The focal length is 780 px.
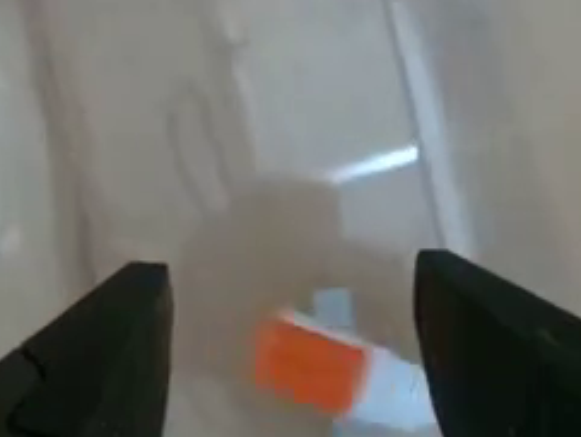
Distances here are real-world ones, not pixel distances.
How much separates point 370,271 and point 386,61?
0.173ft

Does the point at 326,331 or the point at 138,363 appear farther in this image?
the point at 326,331

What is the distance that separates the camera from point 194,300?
7.66 inches

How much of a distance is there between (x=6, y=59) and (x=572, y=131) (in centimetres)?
14.5

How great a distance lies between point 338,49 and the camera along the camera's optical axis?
0.645ft

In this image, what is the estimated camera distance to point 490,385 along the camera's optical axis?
0.086 m

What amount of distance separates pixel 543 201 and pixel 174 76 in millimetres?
97

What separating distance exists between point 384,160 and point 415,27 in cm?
3.5

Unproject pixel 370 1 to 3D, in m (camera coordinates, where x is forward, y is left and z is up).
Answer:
(0.197, -0.020, 0.056)

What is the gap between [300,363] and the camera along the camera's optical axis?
7.08 inches

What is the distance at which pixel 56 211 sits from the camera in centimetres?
19.4

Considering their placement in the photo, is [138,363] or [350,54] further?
[350,54]

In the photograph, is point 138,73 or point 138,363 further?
point 138,73

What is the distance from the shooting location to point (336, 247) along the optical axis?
0.196 metres

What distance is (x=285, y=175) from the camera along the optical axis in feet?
0.642

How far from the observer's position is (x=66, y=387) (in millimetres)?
65

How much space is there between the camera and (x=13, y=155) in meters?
0.194

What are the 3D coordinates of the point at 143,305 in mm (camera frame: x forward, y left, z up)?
(84, 16, -9)

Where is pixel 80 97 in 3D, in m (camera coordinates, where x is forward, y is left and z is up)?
(0.195, 0.054, 0.031)

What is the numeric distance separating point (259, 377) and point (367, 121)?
2.71 inches
